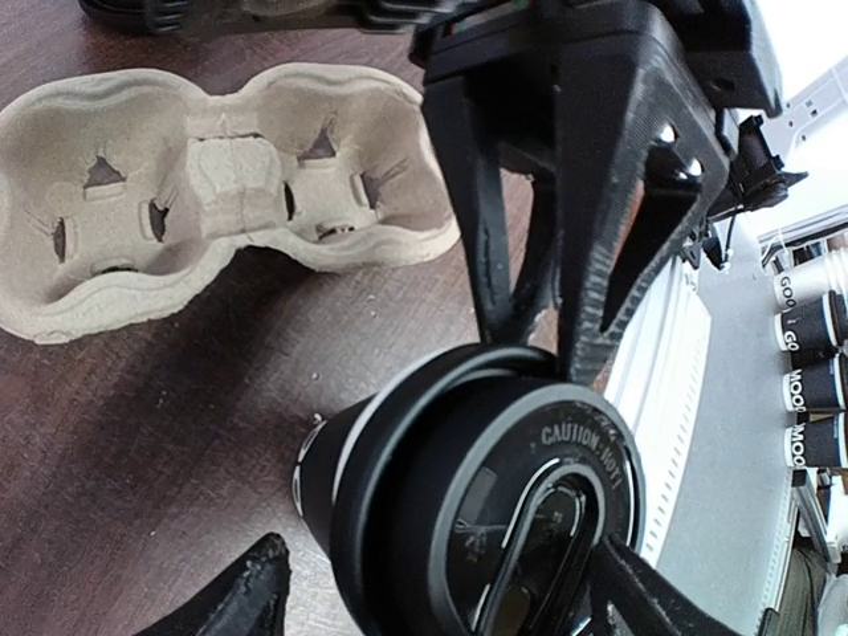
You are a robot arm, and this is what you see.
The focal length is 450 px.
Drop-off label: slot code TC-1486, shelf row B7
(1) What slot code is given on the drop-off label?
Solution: The slot code is TC-1486.
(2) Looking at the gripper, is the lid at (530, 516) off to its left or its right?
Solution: Right
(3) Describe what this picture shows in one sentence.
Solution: A black robotic gripper is at a lidded black cup on a dark brown surface, with an empty two-cup pulp carrier nearby and more cups in the background.
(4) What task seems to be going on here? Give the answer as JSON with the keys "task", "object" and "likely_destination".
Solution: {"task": "moving a drink into a carrier", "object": "lidded cup", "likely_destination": "two-cup carrier"}
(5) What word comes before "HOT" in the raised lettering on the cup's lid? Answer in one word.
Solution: Caution
